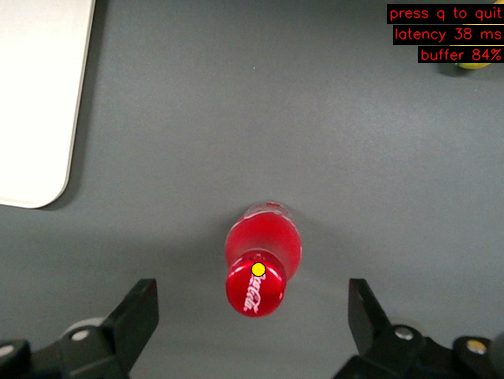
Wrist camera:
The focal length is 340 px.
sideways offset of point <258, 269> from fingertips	0.004 meters to the right
